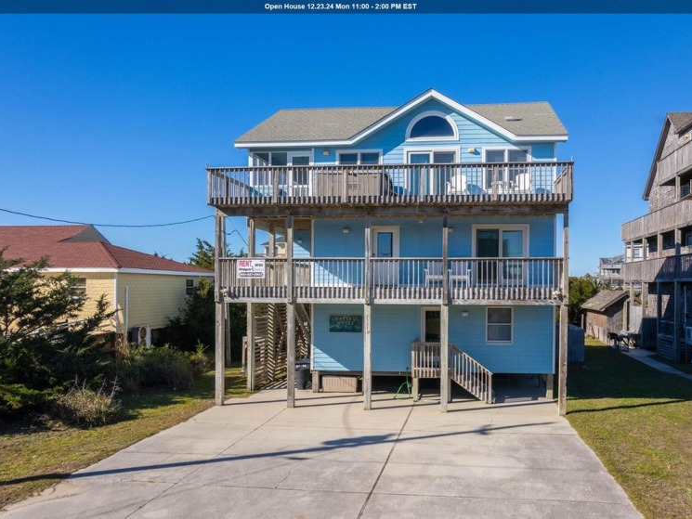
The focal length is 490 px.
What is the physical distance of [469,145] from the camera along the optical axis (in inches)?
628

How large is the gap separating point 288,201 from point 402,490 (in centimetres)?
849

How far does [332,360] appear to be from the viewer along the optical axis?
1615cm

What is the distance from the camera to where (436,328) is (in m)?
16.0

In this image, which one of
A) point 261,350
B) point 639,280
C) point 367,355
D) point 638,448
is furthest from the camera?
point 639,280

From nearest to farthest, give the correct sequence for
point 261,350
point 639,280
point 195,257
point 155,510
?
1. point 155,510
2. point 261,350
3. point 639,280
4. point 195,257

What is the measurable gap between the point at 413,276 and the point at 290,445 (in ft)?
21.1

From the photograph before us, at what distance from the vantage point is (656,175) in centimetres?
2955

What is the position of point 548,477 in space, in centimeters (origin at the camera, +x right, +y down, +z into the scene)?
(353, 381, 863)

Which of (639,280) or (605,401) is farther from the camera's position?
(639,280)

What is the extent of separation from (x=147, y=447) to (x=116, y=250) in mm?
13889

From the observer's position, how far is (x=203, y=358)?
19.0 m

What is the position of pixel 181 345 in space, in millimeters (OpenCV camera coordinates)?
(-7526, 3951, 22544)

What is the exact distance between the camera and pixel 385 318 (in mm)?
15900

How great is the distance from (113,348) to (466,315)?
12.6 m

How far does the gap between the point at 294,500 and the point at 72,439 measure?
20.1 feet

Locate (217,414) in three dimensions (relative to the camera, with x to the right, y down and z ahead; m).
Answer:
(-3.45, 4.17, 13.25)

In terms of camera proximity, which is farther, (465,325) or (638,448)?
(465,325)

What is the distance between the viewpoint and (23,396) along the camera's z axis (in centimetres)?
1187

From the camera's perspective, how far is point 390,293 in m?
13.9

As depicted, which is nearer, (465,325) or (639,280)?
(465,325)

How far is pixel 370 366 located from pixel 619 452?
6213mm

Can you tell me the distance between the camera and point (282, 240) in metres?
21.7
